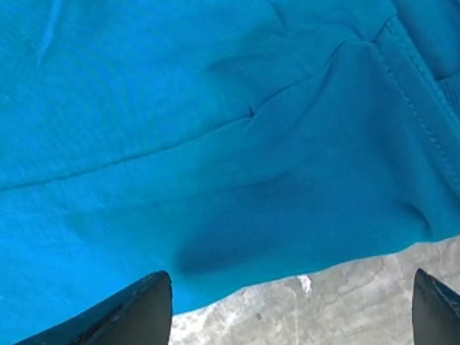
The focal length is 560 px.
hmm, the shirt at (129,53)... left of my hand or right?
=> left
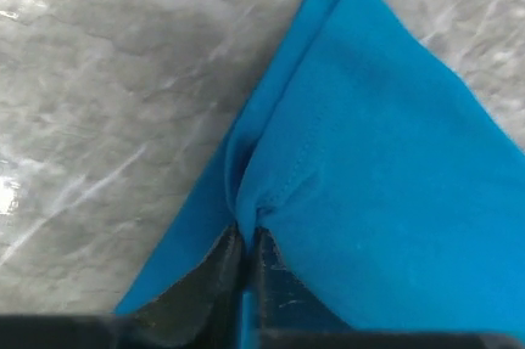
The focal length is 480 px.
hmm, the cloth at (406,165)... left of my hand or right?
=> right
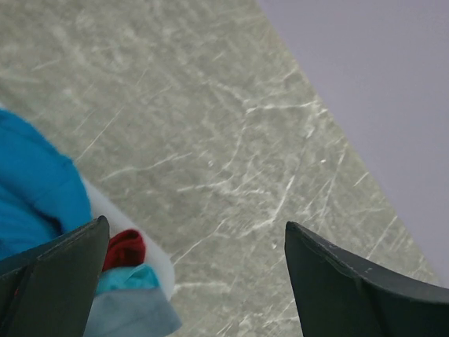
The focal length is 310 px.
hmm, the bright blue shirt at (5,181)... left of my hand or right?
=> left
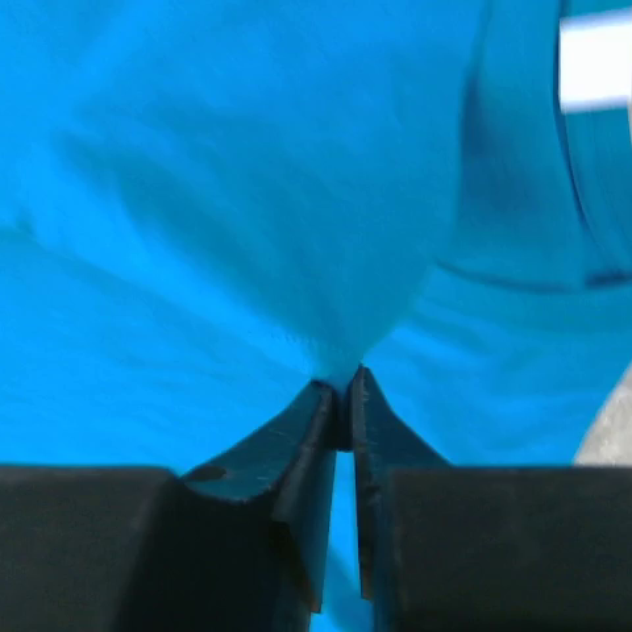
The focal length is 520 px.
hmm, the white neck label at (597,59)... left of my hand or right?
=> right
